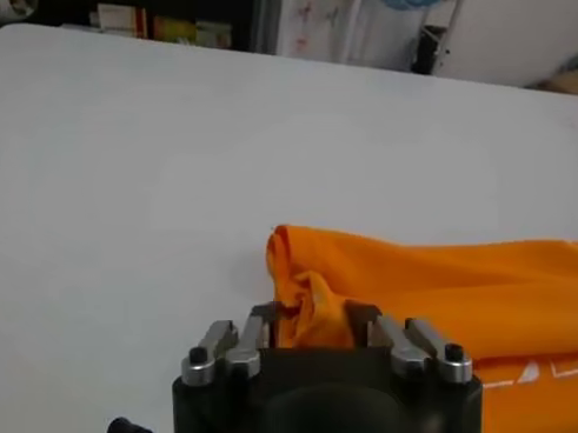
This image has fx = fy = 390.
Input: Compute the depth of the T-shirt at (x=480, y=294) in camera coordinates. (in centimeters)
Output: 26.2 cm
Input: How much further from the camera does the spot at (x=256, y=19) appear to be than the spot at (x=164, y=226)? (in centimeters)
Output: 128.7 cm
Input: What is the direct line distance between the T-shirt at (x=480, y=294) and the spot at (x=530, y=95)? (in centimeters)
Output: 58.4 cm
